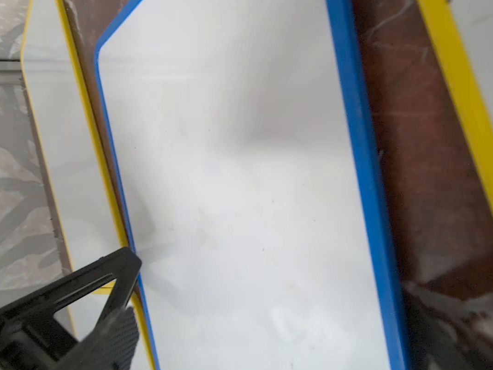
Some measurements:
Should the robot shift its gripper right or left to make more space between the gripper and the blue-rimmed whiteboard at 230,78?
right
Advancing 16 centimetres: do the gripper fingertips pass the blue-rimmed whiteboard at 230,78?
Yes
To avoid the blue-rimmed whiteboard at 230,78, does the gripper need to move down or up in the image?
down
